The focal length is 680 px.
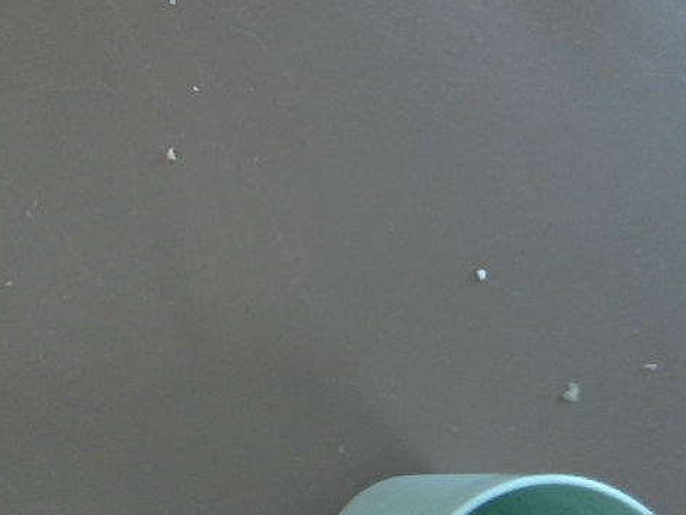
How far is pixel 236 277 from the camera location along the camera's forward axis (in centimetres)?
22.6

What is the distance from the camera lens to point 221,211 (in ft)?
0.752

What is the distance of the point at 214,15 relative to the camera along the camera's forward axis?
24.1 cm

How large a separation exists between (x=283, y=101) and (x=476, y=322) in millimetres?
101

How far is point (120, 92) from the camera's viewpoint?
234mm

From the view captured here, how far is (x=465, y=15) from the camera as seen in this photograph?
24.8cm

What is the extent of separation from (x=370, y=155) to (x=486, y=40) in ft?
0.200

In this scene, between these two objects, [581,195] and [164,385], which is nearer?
[164,385]

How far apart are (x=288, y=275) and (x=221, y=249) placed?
0.024 meters

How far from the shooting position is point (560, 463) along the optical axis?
22.3 centimetres

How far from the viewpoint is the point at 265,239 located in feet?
0.750

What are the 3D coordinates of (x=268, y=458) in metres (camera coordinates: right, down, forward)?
(-0.024, 0.064, 0.216)

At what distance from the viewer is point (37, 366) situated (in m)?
0.216

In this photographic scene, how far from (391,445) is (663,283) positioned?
108mm

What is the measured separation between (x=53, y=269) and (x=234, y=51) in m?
0.098

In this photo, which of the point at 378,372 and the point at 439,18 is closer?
the point at 378,372

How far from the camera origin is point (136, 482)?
0.696 ft

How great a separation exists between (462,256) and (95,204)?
0.125 m

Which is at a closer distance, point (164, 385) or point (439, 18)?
point (164, 385)

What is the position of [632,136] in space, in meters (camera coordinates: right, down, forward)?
(0.102, -0.043, 0.245)

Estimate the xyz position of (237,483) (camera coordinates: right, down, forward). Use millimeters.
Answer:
(-33, 71, 214)
